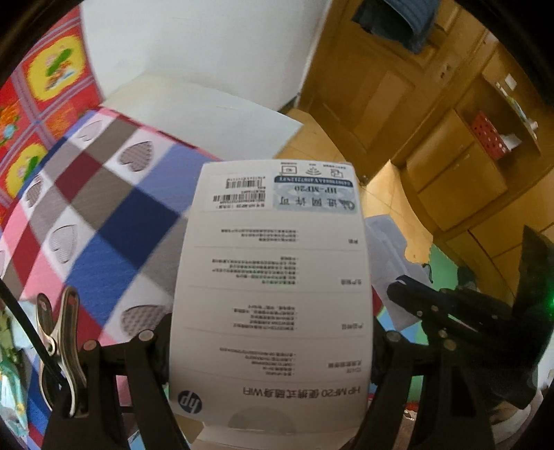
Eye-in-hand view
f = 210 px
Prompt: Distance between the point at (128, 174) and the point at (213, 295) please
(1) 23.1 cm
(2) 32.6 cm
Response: 1

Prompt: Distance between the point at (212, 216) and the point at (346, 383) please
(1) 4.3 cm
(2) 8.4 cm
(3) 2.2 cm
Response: 2

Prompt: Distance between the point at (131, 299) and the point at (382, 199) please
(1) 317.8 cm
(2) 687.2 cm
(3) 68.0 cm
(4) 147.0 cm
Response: 4

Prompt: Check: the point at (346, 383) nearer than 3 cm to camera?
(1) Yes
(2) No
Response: 2

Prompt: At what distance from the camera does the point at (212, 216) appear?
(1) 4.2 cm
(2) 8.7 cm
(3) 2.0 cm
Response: 2

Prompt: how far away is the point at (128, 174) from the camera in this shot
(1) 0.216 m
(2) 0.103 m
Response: 1

